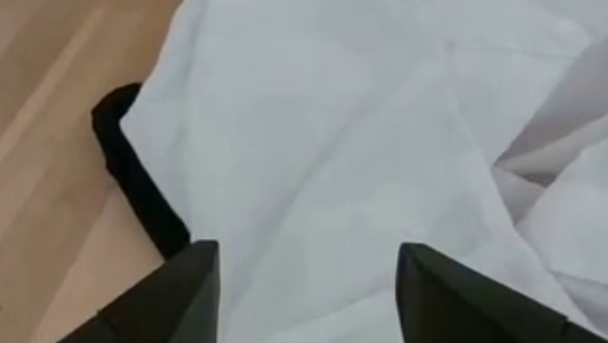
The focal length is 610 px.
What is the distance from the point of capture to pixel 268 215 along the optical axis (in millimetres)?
235

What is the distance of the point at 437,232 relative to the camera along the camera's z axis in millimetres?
199

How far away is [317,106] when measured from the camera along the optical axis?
0.773 feet

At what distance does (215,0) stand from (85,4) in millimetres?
201

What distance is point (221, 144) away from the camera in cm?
25.4

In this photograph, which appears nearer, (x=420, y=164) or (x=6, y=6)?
(x=420, y=164)

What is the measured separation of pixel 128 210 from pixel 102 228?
0.017m

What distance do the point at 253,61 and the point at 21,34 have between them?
24.8 cm

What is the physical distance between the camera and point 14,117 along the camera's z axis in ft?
1.201

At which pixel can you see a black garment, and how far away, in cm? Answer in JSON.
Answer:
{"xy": [132, 168], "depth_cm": 30.7}

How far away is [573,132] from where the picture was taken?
0.206 meters

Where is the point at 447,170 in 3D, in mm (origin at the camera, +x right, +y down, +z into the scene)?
(45, 0, 202)

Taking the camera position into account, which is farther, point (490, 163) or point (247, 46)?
point (247, 46)

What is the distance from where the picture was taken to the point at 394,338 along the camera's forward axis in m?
0.198

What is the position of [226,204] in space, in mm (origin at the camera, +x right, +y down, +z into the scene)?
(-32, 13, 246)

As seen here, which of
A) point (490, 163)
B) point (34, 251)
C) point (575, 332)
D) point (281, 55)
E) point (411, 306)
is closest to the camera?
point (575, 332)

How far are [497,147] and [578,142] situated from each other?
24mm

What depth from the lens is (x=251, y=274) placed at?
232 mm
